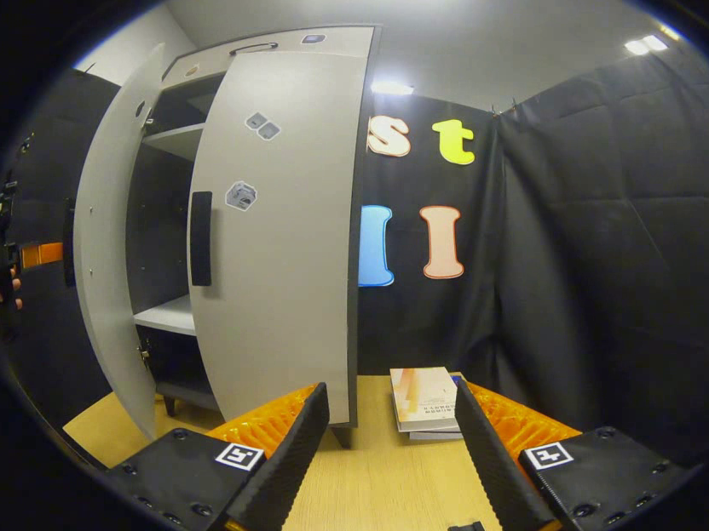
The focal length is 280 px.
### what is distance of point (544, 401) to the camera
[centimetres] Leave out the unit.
63

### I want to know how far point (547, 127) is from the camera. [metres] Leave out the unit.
0.68

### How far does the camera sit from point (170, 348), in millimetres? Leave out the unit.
611

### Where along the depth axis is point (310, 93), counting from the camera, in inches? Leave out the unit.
14

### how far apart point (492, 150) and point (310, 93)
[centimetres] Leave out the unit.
99

